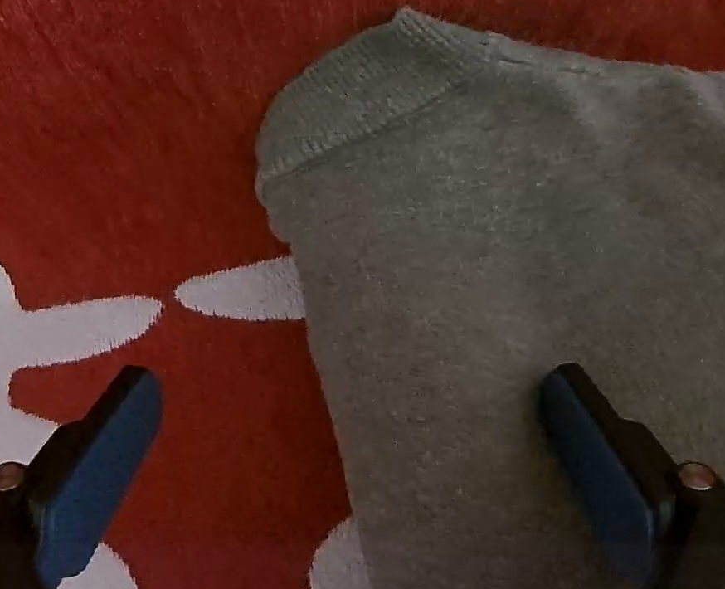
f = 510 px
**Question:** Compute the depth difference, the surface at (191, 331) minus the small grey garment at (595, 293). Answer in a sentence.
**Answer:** The surface at (191, 331) is 2 inches farther back.

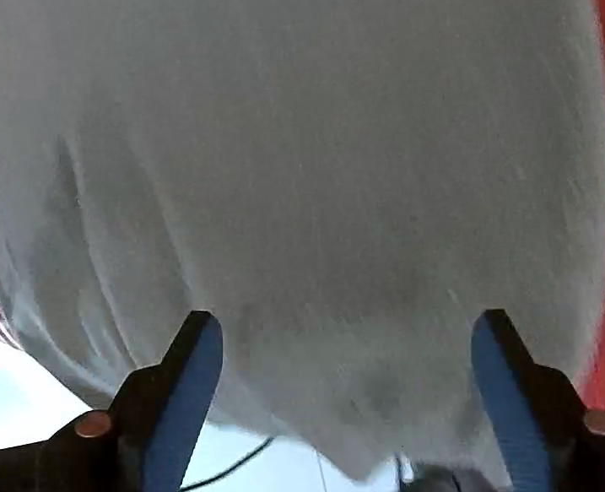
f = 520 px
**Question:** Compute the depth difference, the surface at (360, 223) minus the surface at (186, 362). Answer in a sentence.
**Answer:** The surface at (360, 223) is 2 inches farther back.

